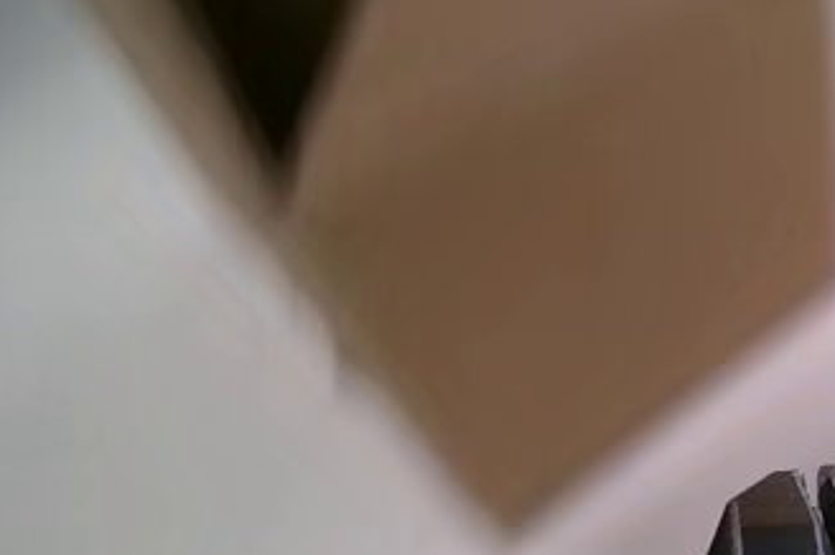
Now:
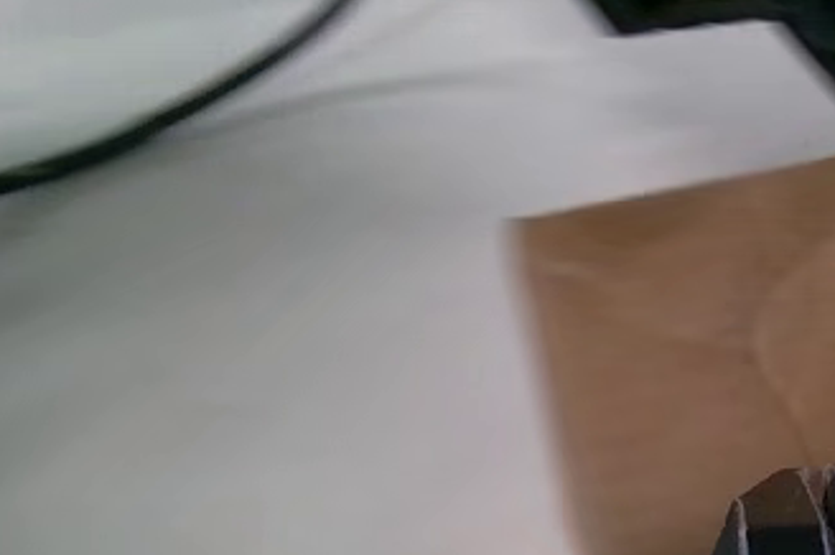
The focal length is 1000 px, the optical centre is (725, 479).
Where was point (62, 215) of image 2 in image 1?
out of view
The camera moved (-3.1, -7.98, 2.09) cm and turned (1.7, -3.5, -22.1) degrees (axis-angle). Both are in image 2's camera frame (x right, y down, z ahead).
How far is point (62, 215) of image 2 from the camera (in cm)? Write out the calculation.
Same point in image 1: out of view, so can't triangulate
Depth ~ 21.6 cm
